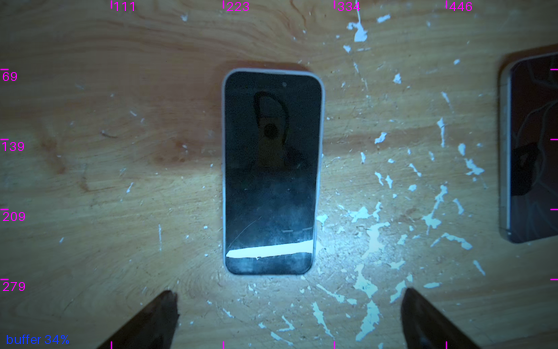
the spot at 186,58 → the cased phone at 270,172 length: 10 cm
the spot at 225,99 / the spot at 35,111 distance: 14 cm
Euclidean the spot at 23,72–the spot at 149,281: 17 cm
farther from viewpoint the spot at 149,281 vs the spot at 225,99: the spot at 149,281
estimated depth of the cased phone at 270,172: 17 cm
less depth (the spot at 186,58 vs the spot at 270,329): the spot at 186,58
